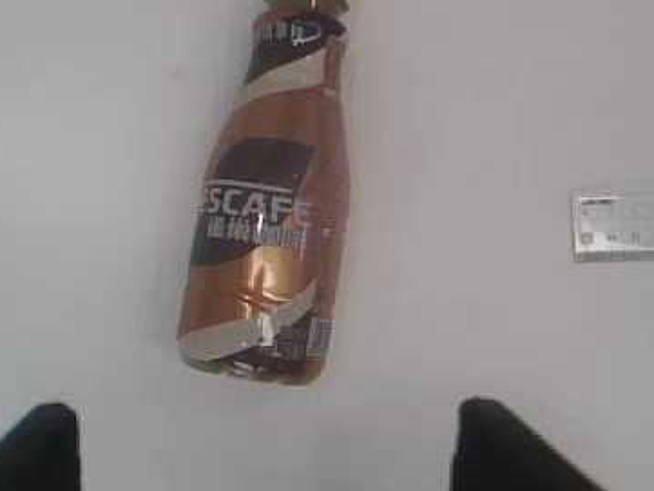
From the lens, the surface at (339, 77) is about 13.3 inches away.
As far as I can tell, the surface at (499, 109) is 15.0 inches from the camera.
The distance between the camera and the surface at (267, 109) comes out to 12.7 inches.
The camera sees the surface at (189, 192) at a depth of 14.4 inches.
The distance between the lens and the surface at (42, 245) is 14.1 inches.
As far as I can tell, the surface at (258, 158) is 12.5 inches from the camera.
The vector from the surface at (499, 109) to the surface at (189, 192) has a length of 5.3 inches.
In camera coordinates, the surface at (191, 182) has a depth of 14.4 inches.
